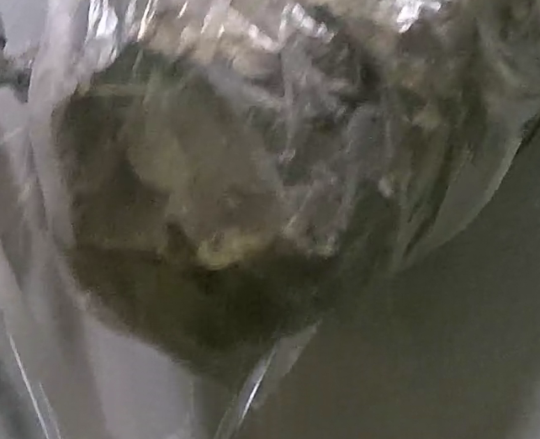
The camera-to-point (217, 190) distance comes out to 208 millimetres.
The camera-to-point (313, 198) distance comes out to 209 millimetres.
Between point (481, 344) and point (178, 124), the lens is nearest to point (178, 124).
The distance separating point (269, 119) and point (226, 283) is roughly 61 millimetres.
